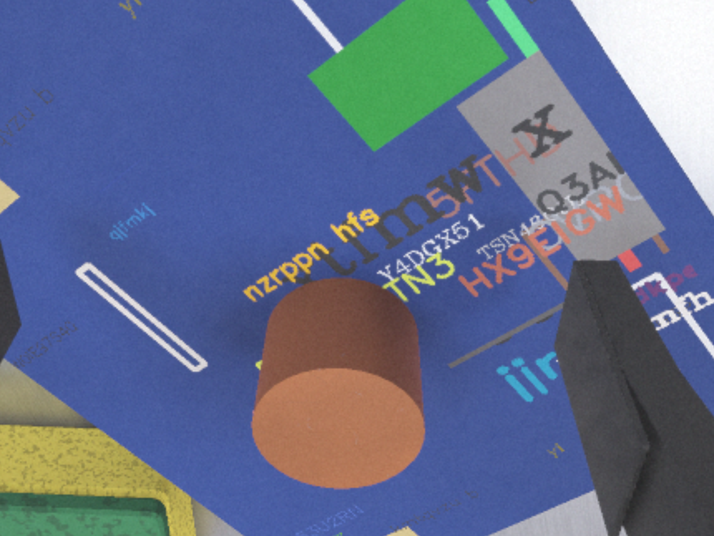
Distance, the surface at (512, 457) to the cap near (339, 385)? Use a full sentence.
The segment joining the surface at (512, 457) and the cap near (339, 385) has a length of 6.7 cm.
The surface at (704, 116) or the surface at (392, 42), which one's closer? Use a full sentence.
In the depth comparison of the surface at (392, 42) and the surface at (704, 116), the closer one is the surface at (392, 42).
How far is the book near (256, 158) from me, looking through this camera? Use a full sentence.
The z-distance from the camera to the book near (256, 158) is 14.7 cm.
Depth-wise, which is further back, the surface at (52, 32) or the surface at (679, 12)? Use a full sentence.
Seen from the camera, of the surface at (52, 32) and the surface at (679, 12) the further one is the surface at (679, 12).
Is the surface at (512, 457) more remote from the camera than the cap near (339, 385)?
yes
Depth reading at the surface at (515, 146)? Use a full sentence.
The camera depth at the surface at (515, 146) is 14.5 cm.
